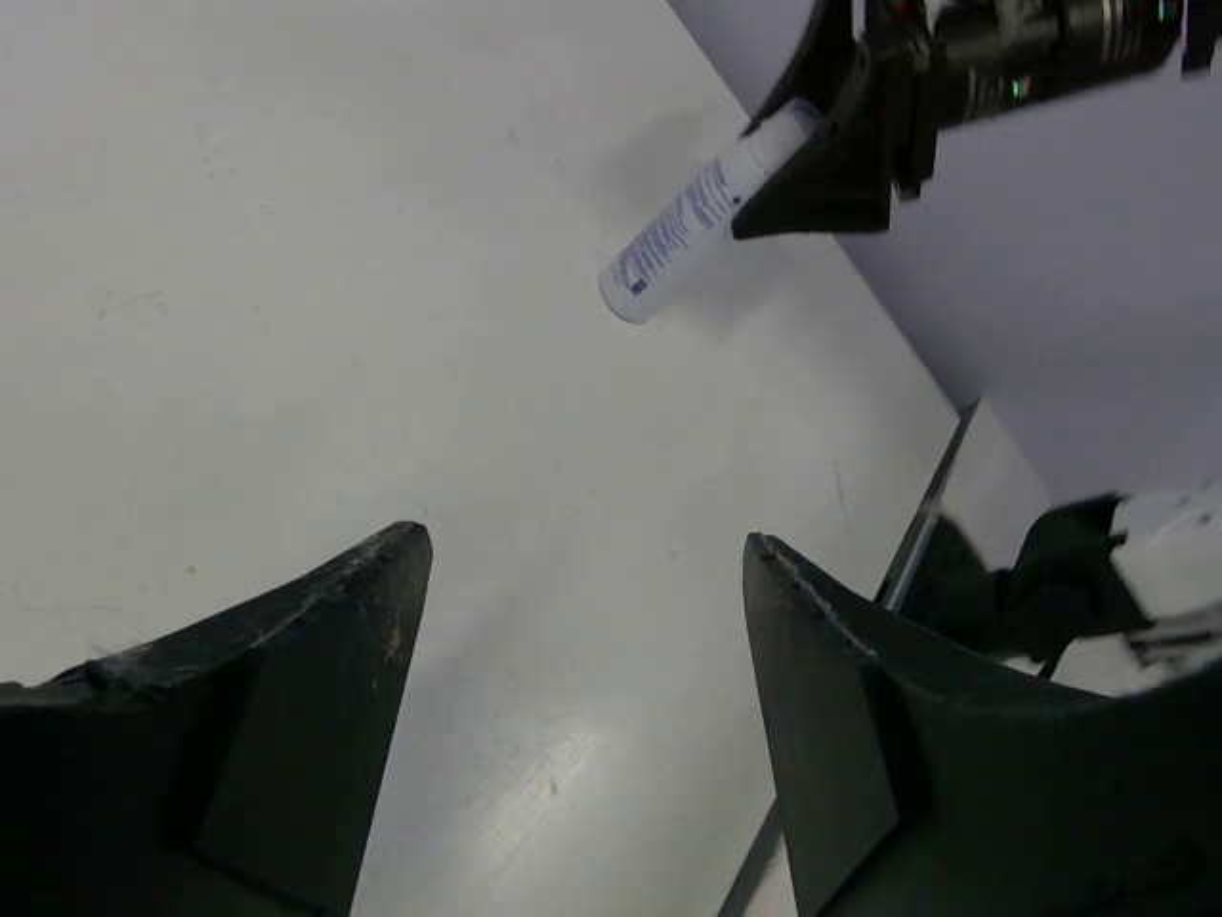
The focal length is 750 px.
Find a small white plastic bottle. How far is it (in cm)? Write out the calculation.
Pixel: (669, 253)
Endpoints: (612, 309), (812, 109)
Apparent size = √((812 − 612)² + (309 − 109)²) = 283 px
Actual size ≈ 16.2 cm
Distance = focal length × actual size / apparent size = 750 × 16.2 / 283 = 42.9 cm
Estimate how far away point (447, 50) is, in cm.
47.8
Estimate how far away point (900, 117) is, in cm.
34.2
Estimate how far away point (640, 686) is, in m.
0.387
